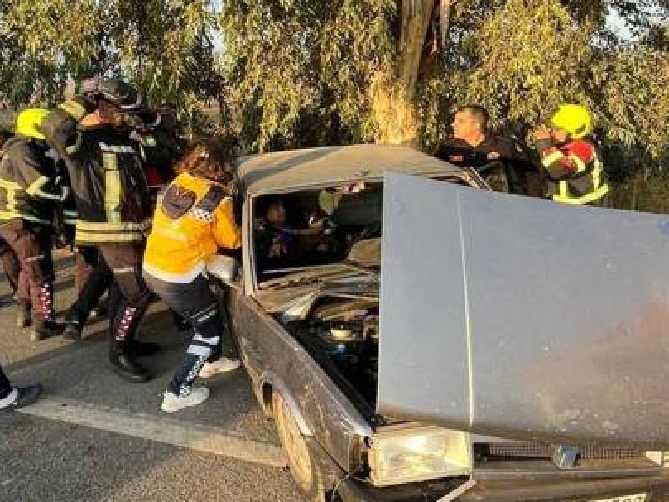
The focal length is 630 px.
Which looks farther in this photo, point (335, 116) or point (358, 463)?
point (335, 116)

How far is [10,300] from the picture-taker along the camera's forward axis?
6194mm

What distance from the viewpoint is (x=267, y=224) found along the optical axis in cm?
418

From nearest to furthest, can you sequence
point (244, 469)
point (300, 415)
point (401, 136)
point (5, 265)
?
point (300, 415) → point (244, 469) → point (5, 265) → point (401, 136)

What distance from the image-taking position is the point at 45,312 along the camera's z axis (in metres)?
5.06

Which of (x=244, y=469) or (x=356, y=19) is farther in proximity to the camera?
(x=356, y=19)

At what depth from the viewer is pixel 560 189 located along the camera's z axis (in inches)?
194

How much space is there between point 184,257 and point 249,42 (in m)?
2.99

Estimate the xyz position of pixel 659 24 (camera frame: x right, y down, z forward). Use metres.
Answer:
(3.79, -2.65, 7.77)

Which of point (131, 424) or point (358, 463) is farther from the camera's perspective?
point (131, 424)

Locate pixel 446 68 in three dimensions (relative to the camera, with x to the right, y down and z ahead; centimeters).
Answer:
(128, -210, 749)

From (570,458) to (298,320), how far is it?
1439 mm

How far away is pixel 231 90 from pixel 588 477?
563 cm

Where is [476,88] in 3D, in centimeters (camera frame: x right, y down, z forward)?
(151, -174, 699)

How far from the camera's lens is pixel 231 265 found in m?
3.57

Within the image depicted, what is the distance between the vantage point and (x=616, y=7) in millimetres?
7896

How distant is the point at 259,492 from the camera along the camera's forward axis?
3.03 m

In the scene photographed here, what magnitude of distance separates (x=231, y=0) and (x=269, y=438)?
12.8 feet

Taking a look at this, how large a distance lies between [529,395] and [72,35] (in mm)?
5783

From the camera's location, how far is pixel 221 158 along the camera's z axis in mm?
3575

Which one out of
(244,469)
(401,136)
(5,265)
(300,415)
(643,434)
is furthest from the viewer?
(401,136)

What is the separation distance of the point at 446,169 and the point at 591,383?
6.84ft

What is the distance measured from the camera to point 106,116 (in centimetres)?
456
